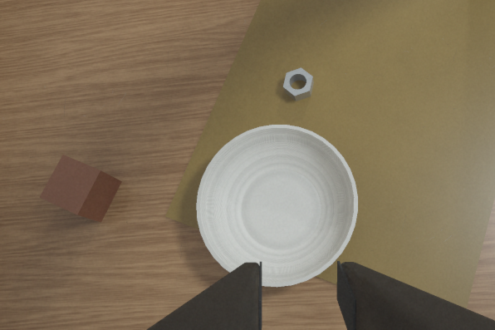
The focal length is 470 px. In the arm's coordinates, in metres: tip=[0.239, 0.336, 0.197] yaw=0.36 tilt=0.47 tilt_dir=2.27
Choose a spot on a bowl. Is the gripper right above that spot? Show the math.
Bowl: pixel (277, 204)
Spot straight below the gripper: (332, 293)
Gap right in the image ≈ -0.044 m
Gap up in the image ≈ 0.075 m
Image right, in the arm's axes = (cos(yaw), sin(yaw)) = (cos(0.36), sin(0.36)) = (0.936, 0.352)
Image up, in the arm's axes = (-sin(yaw), cos(yaw)) = (-0.352, 0.936)
Move = gap right × image right + gap up × image up = -0.044 × (0.936, 0.352) + 0.075 × (-0.352, 0.936) = (-0.068, 0.055) m
New position = tip + move = (0.239, 0.336) + (-0.068, 0.055) = (0.171, 0.391) m
Distance to move = √((-0.068)² + 0.055²) = 0.087 m
Lined up (within 0.02 m)? 0.087 ≥ 0.02, so no
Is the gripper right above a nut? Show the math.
Nut: pixel (295, 77)
Spot straight below the gripper: (332, 293)
Gap right in the image ≈ -0.026 m
Gap up in the image ≈ 0.196 m
Image right, in the arm's axes = (cos(yaw), sin(yaw)) = (cos(0.36), sin(0.36)) = (0.936, 0.352)
Image up, in the arm's axes = (-sin(yaw), cos(yaw)) = (-0.352, 0.936)
Move = gap right × image right + gap up × image up = -0.026 × (0.936, 0.352) + 0.196 × (-0.352, 0.936) = (-0.093, 0.174) m
New position = tip + move = (0.239, 0.336) + (-0.093, 0.174) = (0.146, 0.510) m
Distance to move = √((-0.093)² + 0.174²) = 0.197 m
Lined up (within 0.02 m)? 0.197 ≥ 0.02, so no
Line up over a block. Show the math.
Block: pixel (80, 189)
Spot straight below the gripper: (332, 293)
Gap right in the image ≈ -0.214 m
Gap up in the image ≈ 0.087 m
Image right, in the arm's axes = (cos(yaw), sin(yaw)) = (cos(0.36), sin(0.36)) = (0.936, 0.352)
Image up, in the arm's axes = (-sin(yaw), cos(yaw)) = (-0.352, 0.936)
Move = gap right × image right + gap up × image up = -0.214 × (0.936, 0.352) + 0.087 × (-0.352, 0.936) = (-0.231, 0.006) m
New position = tip + move = (0.239, 0.336) + (-0.231, 0.006) = (0.008, 0.342) m
Distance to move = √((-0.231)² + 0.006²) = 0.231 m
Lined up before the move (within 0.02 m)? 0.231 ≥ 0.02, so no
